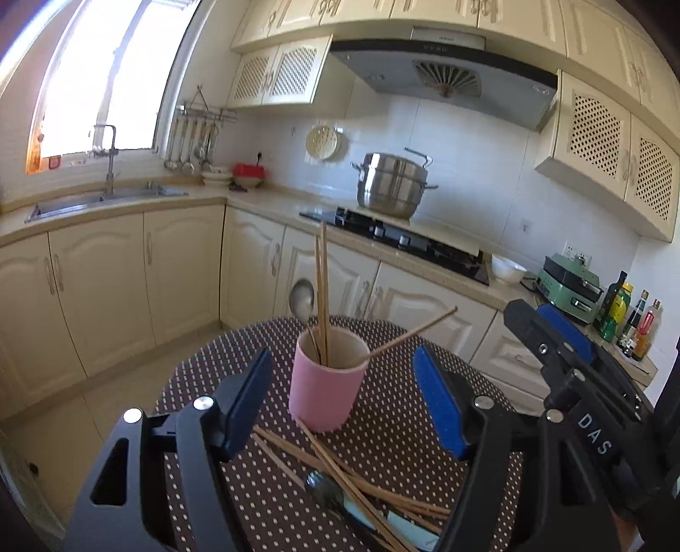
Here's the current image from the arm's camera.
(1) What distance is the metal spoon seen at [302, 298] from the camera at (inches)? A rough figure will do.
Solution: About 11 in
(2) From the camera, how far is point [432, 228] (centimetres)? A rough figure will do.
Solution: About 105 cm
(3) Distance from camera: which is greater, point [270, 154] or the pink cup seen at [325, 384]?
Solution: Point [270, 154]
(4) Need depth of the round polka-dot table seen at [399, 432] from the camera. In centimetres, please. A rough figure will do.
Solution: About 31 cm
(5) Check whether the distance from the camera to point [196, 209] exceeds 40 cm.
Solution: Yes
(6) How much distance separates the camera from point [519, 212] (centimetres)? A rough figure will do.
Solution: About 102 cm
